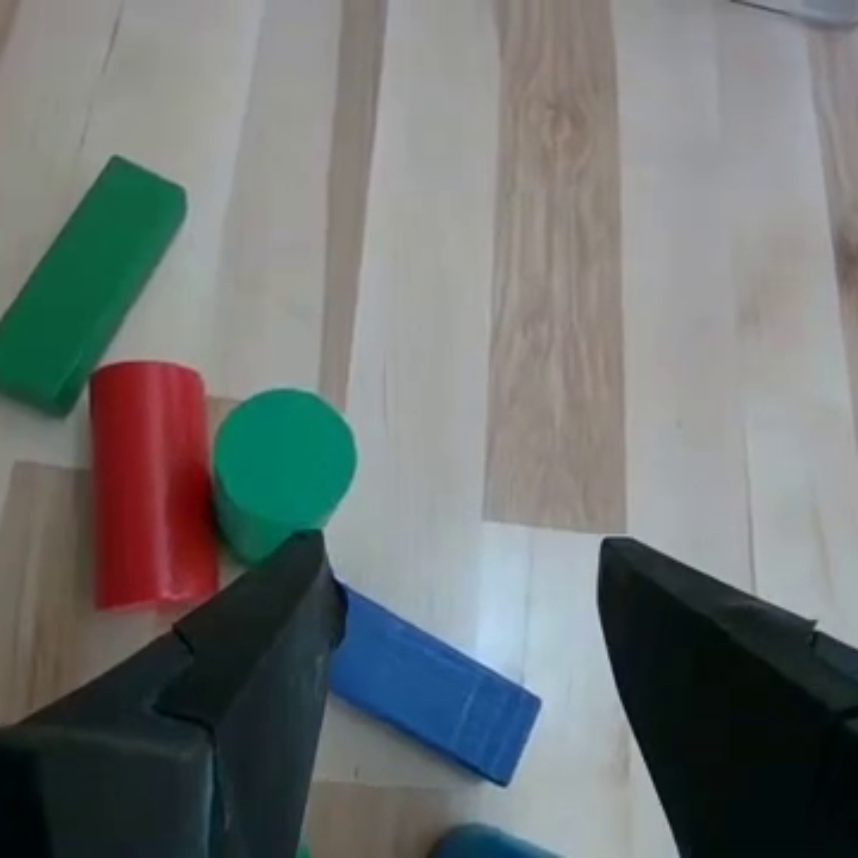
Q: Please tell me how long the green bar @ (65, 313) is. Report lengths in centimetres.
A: 7.6
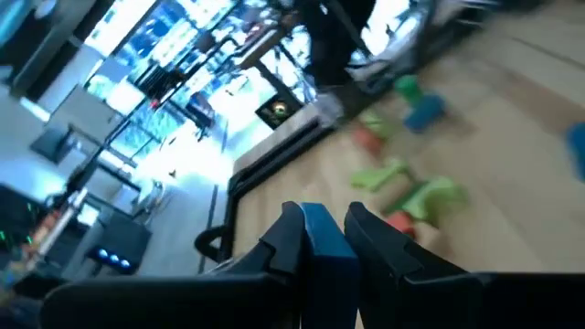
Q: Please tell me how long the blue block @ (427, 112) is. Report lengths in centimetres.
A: 6.4
